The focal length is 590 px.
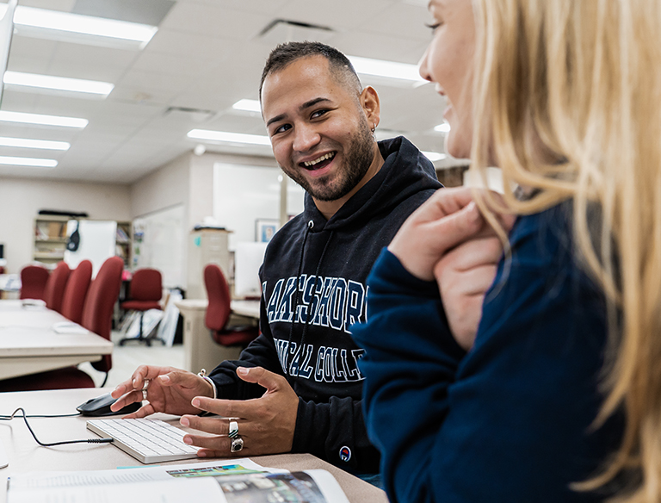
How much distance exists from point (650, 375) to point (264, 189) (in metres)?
9.12

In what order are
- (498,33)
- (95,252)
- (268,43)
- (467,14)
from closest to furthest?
(498,33), (467,14), (268,43), (95,252)

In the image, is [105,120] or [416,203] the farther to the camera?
[105,120]

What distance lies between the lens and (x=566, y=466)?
40 centimetres

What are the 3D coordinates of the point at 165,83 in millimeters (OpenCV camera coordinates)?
(-1591, -1616, 5680)

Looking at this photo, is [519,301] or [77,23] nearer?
[519,301]

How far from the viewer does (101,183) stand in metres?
11.8

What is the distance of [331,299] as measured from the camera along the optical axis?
1.29 m

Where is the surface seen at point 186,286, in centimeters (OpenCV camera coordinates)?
(-217, 53, 887)

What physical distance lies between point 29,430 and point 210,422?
0.35m

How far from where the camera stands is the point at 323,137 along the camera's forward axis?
1429 mm

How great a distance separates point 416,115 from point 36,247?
816 centimetres

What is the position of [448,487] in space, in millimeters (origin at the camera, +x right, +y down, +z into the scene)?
(90, 180, 448)

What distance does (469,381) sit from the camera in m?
0.45

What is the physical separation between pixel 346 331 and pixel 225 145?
7522mm

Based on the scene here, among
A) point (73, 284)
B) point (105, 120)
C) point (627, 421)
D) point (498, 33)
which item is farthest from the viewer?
point (105, 120)

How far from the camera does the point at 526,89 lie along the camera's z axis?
18.6 inches

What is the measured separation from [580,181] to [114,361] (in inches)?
265

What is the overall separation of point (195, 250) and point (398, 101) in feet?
11.9

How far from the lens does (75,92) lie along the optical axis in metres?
5.95

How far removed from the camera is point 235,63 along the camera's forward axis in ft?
16.7

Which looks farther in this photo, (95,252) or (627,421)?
(95,252)

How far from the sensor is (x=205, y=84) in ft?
18.7
